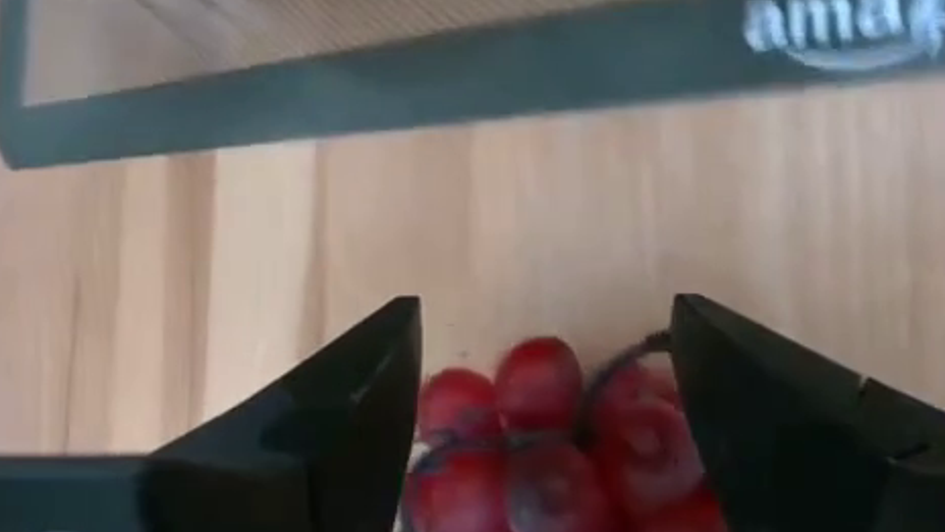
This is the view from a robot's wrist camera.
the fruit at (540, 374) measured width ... 1.6 cm.
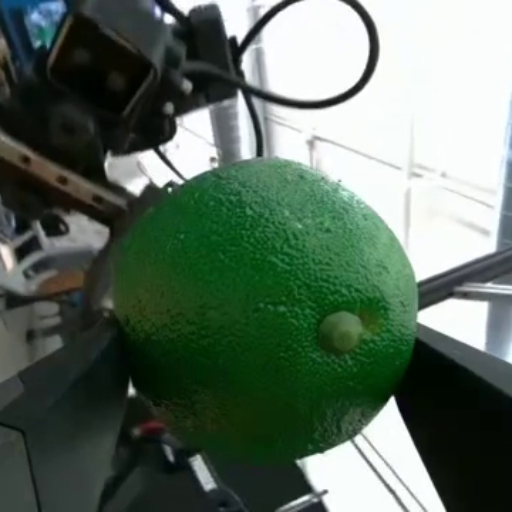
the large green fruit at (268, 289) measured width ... 5.7 cm.
